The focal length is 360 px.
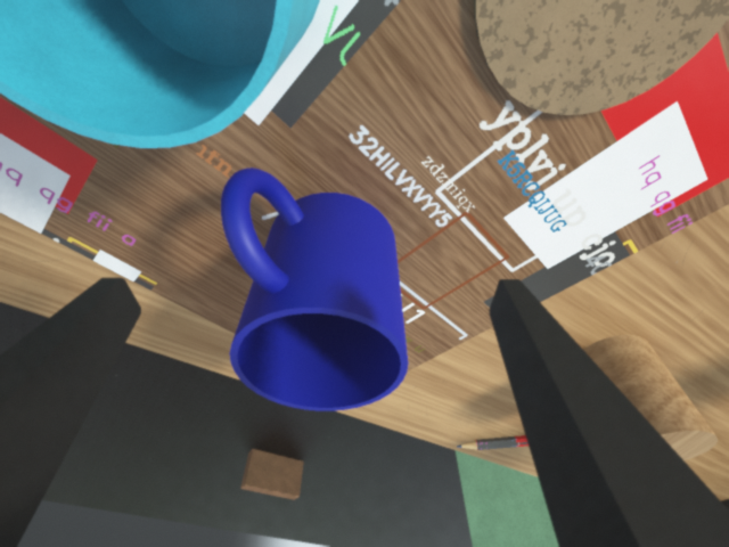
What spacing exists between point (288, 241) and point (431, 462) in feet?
9.256

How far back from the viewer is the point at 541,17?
13.2 cm

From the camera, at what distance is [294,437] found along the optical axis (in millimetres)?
2314

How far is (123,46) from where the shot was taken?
119 millimetres

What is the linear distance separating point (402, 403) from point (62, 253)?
0.903ft

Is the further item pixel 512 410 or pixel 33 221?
pixel 512 410

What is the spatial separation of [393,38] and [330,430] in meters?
2.375

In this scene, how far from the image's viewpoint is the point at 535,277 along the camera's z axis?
223 millimetres

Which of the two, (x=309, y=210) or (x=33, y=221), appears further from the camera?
(x=33, y=221)

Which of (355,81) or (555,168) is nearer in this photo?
(355,81)

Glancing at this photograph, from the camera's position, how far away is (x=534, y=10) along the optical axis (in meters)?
0.131

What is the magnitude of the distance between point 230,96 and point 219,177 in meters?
0.084

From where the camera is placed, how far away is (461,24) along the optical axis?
0.450 feet

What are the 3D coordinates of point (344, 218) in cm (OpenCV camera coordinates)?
(-0.9, -2.6, 16.8)

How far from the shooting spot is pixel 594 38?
13.7 cm

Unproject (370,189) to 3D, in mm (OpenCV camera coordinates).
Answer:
(3, -43, 183)

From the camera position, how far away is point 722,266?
21.9 centimetres
